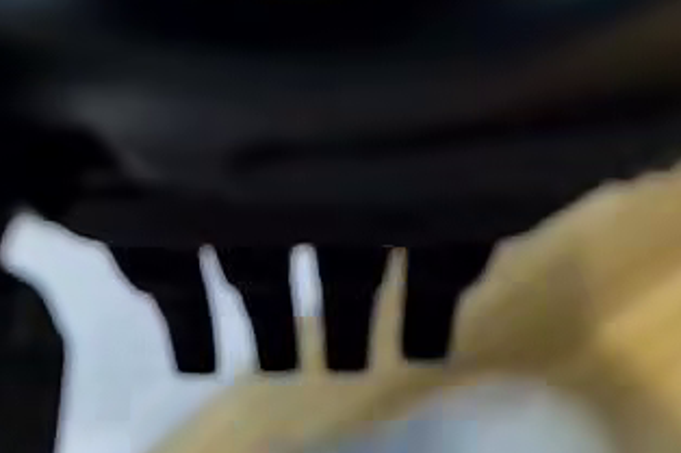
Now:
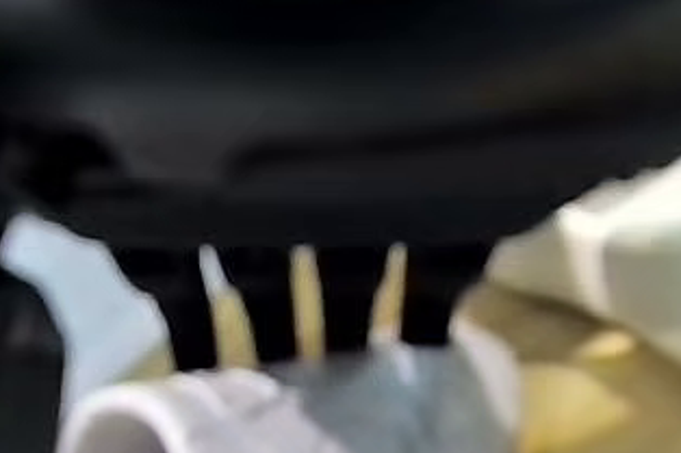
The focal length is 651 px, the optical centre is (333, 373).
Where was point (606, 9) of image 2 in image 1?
on the gripper
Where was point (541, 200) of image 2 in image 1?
on the gripper
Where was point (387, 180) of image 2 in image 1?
on the gripper
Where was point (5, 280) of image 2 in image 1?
on the gripper
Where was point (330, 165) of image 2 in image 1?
on the gripper
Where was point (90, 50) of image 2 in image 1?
on the gripper
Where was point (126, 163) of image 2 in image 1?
on the gripper
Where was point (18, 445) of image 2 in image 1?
on the gripper
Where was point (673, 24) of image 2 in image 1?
on the gripper
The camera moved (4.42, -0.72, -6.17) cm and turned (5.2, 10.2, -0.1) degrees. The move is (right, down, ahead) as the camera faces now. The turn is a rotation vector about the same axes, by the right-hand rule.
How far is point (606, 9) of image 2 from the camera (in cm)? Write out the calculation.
Same point in image 1: it moves with the camera, so can't triangulate
Depth by eye ~ 4.5 cm
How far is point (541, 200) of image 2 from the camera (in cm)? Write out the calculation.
Same point in image 1: it moves with the camera, so can't triangulate
Depth by eye ~ 6.5 cm
